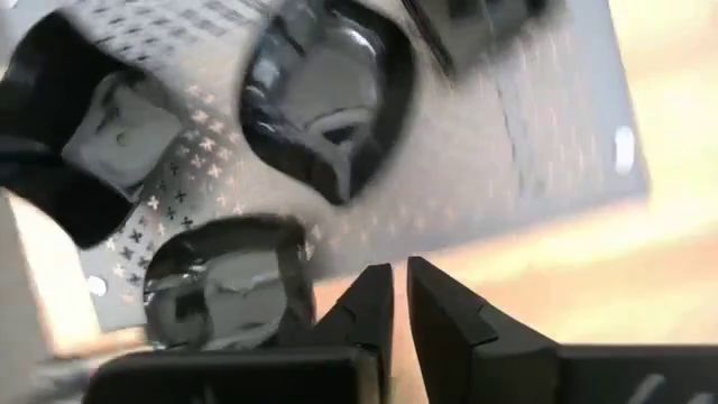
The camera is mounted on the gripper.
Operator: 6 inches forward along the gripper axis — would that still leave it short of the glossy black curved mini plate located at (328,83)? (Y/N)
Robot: N
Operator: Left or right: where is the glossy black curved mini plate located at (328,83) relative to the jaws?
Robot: Should be left.
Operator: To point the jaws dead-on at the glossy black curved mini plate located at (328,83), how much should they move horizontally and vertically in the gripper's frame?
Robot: You'd move 1.0 inches to the left and 2.0 inches up.
